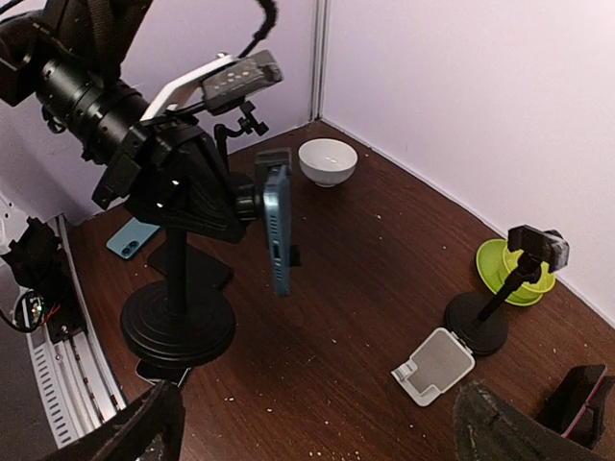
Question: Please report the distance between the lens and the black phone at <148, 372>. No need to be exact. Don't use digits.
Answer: thirty-seven centimetres

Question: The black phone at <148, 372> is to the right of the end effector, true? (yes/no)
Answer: no

